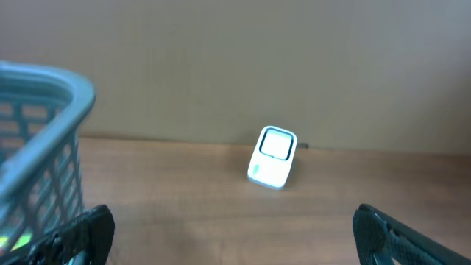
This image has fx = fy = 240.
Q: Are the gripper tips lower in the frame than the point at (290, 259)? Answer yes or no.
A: no
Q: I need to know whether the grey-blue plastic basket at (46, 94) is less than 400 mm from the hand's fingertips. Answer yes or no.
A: yes
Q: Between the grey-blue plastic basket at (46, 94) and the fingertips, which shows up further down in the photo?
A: the fingertips
